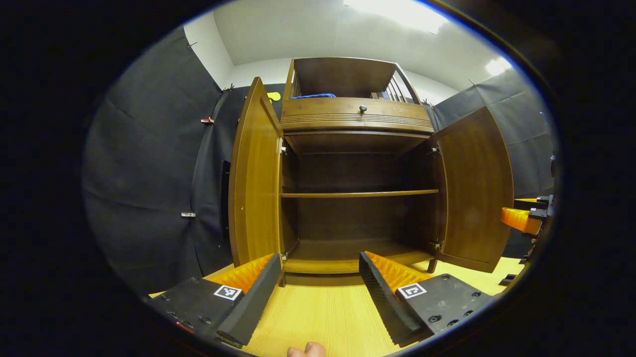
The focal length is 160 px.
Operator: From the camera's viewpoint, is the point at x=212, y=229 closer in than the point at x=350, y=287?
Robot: nope
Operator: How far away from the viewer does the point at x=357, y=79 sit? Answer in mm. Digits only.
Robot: 741
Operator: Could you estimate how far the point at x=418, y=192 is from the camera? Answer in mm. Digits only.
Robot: 448
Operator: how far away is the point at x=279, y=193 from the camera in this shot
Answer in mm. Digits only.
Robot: 475
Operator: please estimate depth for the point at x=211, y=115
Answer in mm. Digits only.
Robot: 881
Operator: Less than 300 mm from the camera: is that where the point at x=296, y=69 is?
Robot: nope
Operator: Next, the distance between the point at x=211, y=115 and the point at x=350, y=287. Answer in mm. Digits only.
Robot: 1398
